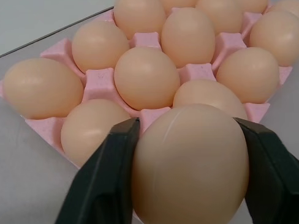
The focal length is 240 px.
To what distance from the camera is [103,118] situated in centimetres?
12.8

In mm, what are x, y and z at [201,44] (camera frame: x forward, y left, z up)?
(169, -37, 48)

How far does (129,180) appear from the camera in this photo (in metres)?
0.074

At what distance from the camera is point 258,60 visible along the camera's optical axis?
14.8 centimetres

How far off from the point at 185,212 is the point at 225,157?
21mm

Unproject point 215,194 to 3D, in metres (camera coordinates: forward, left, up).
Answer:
(0.073, -0.021, -0.026)

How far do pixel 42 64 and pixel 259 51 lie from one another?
136 millimetres

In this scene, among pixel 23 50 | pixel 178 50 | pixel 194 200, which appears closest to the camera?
pixel 194 200

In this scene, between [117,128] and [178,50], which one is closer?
[117,128]

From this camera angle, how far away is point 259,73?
0.148m

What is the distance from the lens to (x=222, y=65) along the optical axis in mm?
157

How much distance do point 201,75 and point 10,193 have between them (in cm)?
13.6

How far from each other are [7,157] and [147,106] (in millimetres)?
92

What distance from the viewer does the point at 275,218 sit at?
0.064m

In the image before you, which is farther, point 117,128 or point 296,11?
point 296,11

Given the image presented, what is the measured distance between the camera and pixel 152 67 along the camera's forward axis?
0.142m

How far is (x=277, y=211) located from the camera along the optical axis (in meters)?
0.063

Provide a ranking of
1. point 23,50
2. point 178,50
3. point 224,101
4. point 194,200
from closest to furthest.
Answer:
point 194,200 < point 224,101 < point 178,50 < point 23,50

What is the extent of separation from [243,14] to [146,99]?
5.15 inches

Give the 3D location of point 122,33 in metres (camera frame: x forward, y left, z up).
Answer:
(0.169, 0.018, 0.055)

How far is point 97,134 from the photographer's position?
0.123 metres

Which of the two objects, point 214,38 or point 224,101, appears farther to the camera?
point 214,38

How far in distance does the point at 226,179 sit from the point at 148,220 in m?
0.029
